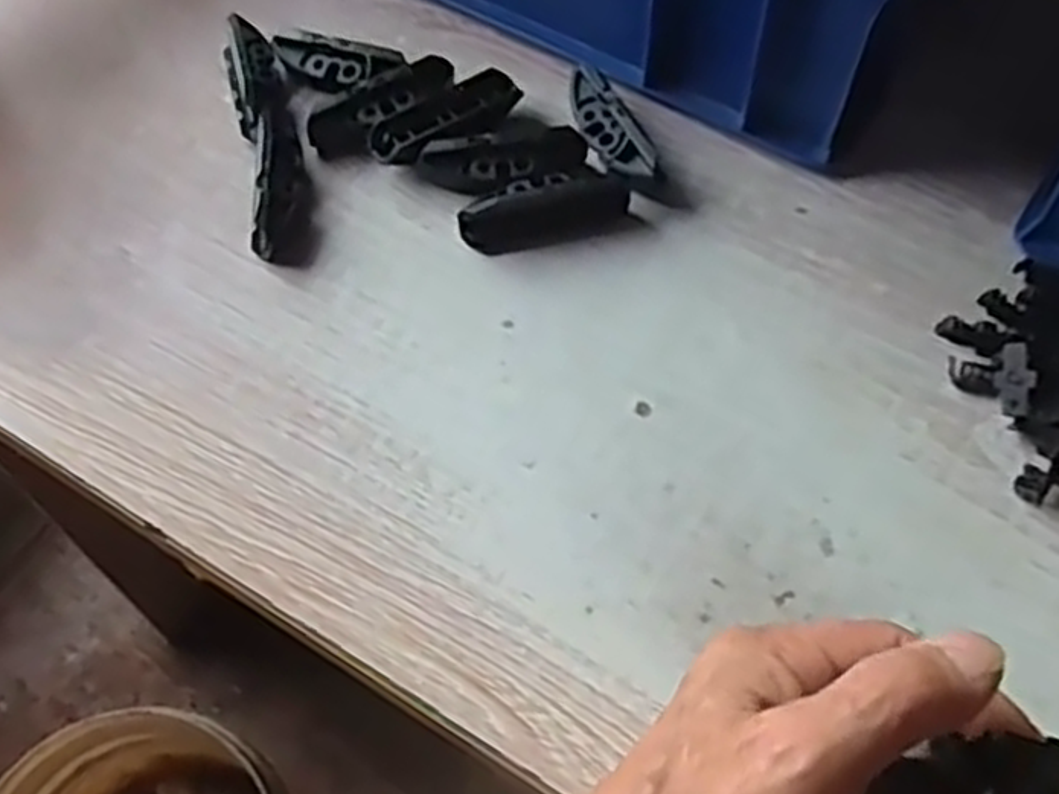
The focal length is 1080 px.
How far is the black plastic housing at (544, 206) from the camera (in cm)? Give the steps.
Edge pixels: (458, 229), (630, 192)
Real span ~ 7.5 cm
Span in pixels = sqrt((630 - 458)**2 + (229 - 192)**2) = 176 px
Distance from the camera = focal length * real span / span in pixels = 1080 * 7.5 / 176 = 46.0 cm
